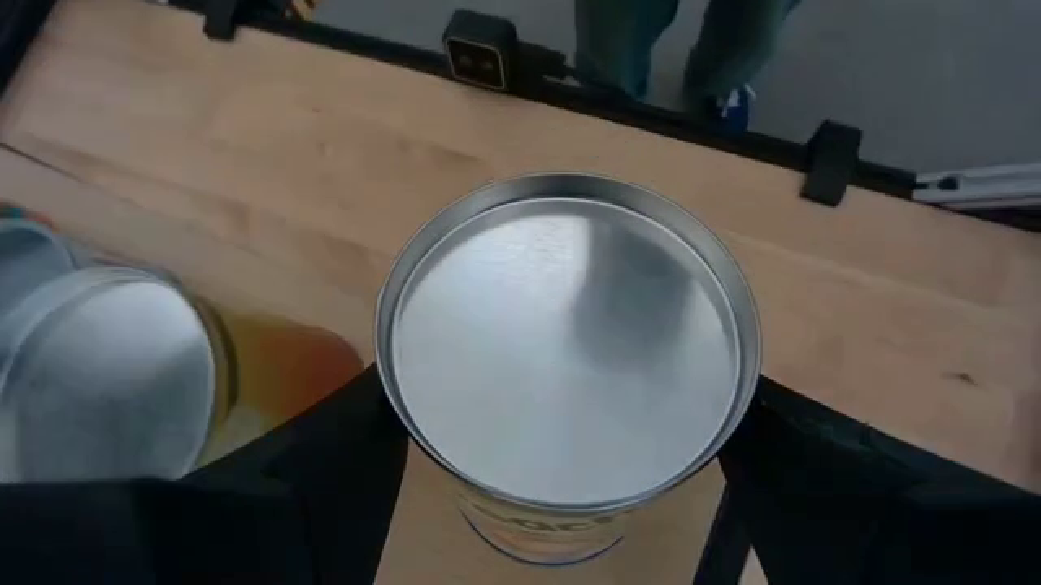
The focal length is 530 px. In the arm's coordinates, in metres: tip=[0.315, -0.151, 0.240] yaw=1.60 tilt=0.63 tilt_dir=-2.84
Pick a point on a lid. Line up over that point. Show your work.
Lid: pixel (568, 353)
Where the gripper would land: (572, 389)
Error right in the picture ≈ 0.001 m
Error up in the picture ≈ 0.005 m
Picture right, in the arm's axes = (cos(yaw), sin(yaw)) = (cos(1.60), sin(1.60)) = (-0.029, 1.000)
Picture up, in the arm's axes = (-sin(yaw), cos(yaw)) = (-1.000, -0.029)
Move = error right · picture right + error up · picture up = 0.001 · (-0.029, 1.000) + 0.005 · (-1.000, -0.029) = (-0.005, 0.001) m
Target = tip + move = (0.315, -0.151) + (-0.005, 0.001) = (0.310, -0.150) m
Distance to move = √((-0.005)² + 0.001²) = 0.005 m
Lined up already (within 0.02 m)? 0.005 < 0.02, so yes
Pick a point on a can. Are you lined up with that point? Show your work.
Can: pixel (98, 382)
Where the gripper would land: (572, 389)
Error right in the picture ≈ -0.125 m
Error up in the picture ≈ 0.004 m
Picture right, in the arm's axes = (cos(yaw), sin(yaw)) = (cos(1.60), sin(1.60)) = (-0.029, 1.000)
Picture up, in the arm's axes = (-sin(yaw), cos(yaw)) = (-1.000, -0.029)
Move = error right · picture right + error up · picture up = -0.125 · (-0.029, 1.000) + 0.004 · (-1.000, -0.029) = (0.000, -0.125) m
Target = tip + move = (0.315, -0.151) + (0.000, -0.125) = (0.315, -0.276) m
Distance to move = √(0.000² + (-0.125)²) = 0.125 m
Lined up (within 0.02 m)? 0.125 ≥ 0.02, so no
